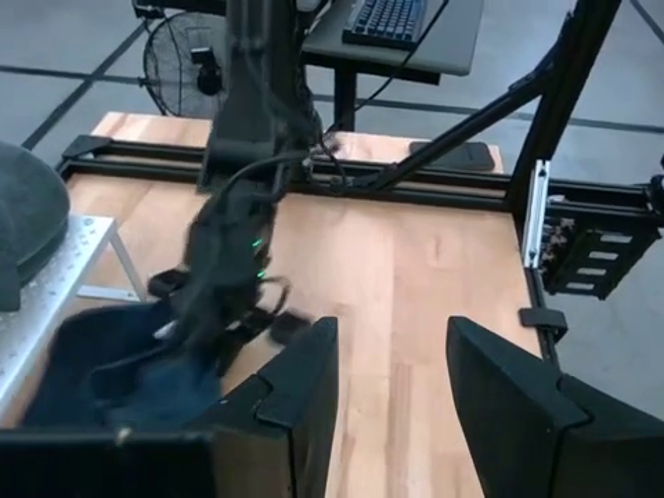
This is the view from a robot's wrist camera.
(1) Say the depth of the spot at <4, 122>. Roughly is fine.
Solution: The spot at <4, 122> appears at a camera distance of 238 centimeters.
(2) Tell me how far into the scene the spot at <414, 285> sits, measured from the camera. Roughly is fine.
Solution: In camera coordinates, the spot at <414, 285> has a depth of 61 centimeters.
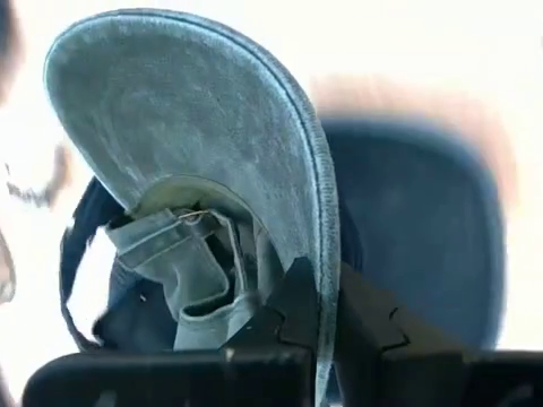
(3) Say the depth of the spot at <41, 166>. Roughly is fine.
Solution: The spot at <41, 166> appears at a camera distance of 39 centimeters.
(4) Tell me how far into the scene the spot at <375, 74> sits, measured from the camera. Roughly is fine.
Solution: In camera coordinates, the spot at <375, 74> has a depth of 19 centimeters.
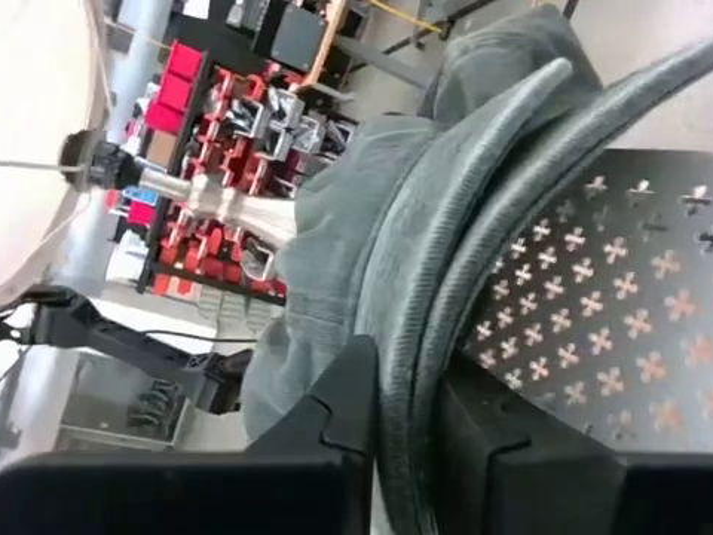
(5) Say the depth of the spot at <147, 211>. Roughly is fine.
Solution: The spot at <147, 211> appears at a camera distance of 216 centimeters.
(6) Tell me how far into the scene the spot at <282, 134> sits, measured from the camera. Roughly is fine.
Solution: In camera coordinates, the spot at <282, 134> has a depth of 207 centimeters.
